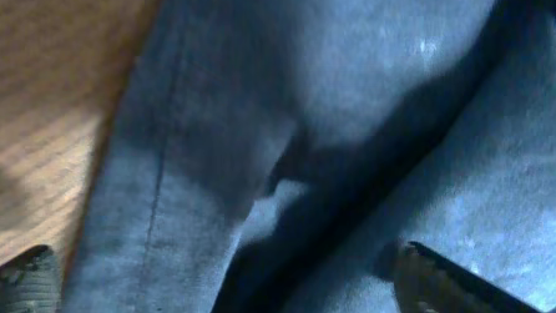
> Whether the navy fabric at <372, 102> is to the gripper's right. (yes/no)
yes
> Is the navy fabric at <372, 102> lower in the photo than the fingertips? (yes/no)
No.
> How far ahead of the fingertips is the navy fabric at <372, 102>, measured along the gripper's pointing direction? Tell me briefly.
Still 2.9 cm.
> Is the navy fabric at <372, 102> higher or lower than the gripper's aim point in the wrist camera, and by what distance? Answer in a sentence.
Nudge it 2.9 cm up.
